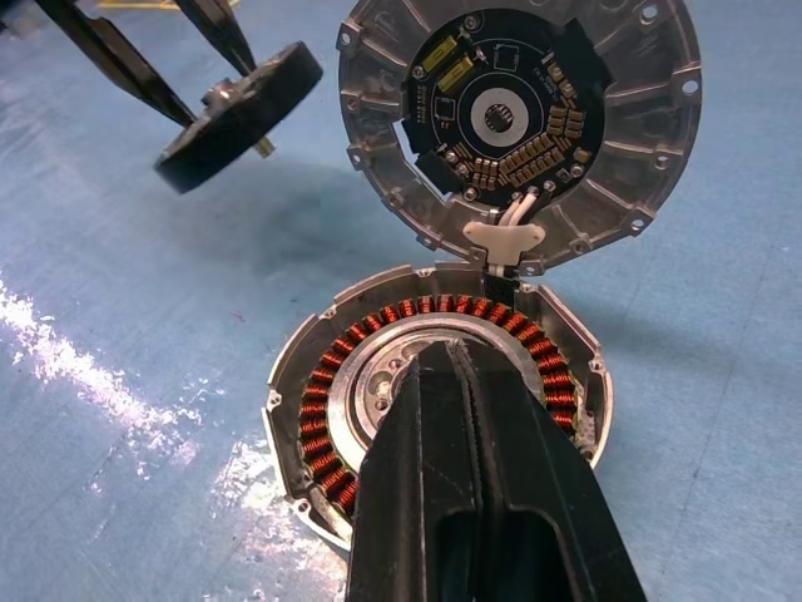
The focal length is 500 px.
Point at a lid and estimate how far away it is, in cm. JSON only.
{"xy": [544, 116], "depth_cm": 13.1}
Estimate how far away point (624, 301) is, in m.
0.189
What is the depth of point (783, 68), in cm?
27.9
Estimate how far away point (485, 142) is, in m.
0.143
